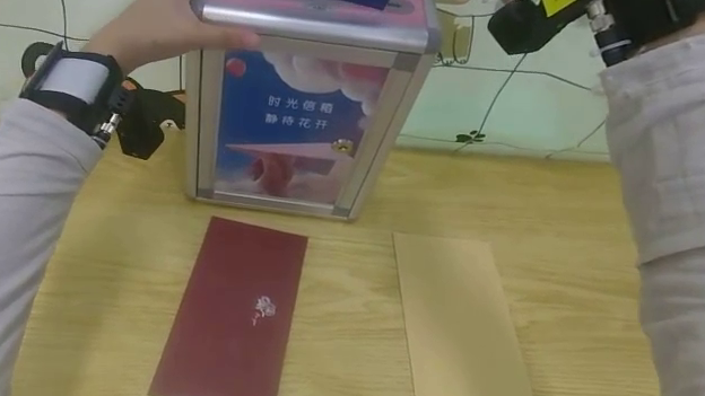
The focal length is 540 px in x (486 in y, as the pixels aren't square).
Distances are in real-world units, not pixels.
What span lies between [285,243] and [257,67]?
0.734 feet

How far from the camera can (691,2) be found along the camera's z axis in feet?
0.88

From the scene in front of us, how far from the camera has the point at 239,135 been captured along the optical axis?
49.8cm

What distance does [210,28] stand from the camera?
0.36 metres

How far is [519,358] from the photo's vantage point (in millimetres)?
558

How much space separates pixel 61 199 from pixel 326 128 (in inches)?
10.24

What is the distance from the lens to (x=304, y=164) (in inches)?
21.08

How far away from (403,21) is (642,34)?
184 mm

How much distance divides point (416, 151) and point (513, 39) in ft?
1.35

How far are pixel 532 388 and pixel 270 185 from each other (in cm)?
32.1

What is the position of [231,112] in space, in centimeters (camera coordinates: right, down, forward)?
(-10.9, -8.6, 47.3)

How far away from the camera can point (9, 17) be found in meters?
0.46

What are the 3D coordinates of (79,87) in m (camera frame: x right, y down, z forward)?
(-0.166, -0.076, 0.303)

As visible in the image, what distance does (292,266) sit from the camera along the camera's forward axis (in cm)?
55.9

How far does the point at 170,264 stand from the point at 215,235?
0.202 feet

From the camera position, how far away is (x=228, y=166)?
1.758 ft

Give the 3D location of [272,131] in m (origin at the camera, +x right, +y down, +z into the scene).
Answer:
(-0.074, -0.069, 0.494)

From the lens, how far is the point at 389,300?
56.3 centimetres
